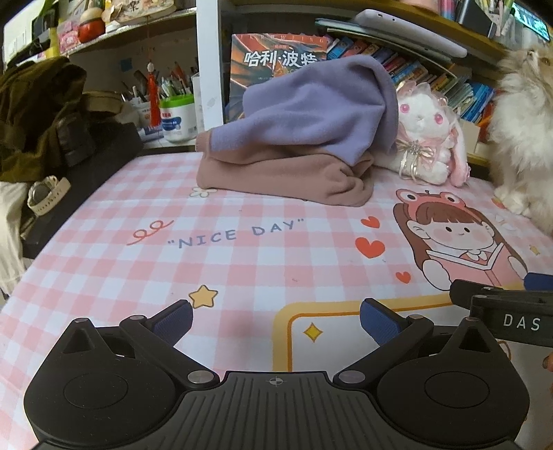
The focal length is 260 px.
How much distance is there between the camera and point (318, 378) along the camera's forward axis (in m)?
0.060

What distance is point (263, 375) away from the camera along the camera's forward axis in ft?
0.201

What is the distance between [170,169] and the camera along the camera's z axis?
0.410 metres

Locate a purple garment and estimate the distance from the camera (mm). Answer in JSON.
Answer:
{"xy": [311, 114], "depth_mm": 307}

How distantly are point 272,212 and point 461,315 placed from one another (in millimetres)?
237

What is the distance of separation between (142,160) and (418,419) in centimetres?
54.7

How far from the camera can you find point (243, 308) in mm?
204

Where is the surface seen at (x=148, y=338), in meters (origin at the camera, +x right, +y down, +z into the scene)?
(-0.044, 0.034, 0.076)

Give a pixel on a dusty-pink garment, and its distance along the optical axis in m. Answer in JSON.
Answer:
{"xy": [287, 177], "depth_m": 0.331}

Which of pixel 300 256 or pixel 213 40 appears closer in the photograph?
pixel 300 256

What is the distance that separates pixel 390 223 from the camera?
0.980 ft

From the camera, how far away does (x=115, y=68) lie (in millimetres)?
550

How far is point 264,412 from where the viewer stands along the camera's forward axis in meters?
0.048

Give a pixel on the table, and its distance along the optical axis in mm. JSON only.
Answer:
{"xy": [242, 263], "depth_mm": 243}

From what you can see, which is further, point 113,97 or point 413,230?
point 113,97

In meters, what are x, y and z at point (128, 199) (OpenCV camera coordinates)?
(-0.221, -0.058, 0.336)

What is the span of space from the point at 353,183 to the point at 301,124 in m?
0.103

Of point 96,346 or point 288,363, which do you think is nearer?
point 96,346

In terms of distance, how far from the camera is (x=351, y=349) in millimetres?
174

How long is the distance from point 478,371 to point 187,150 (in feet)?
1.841
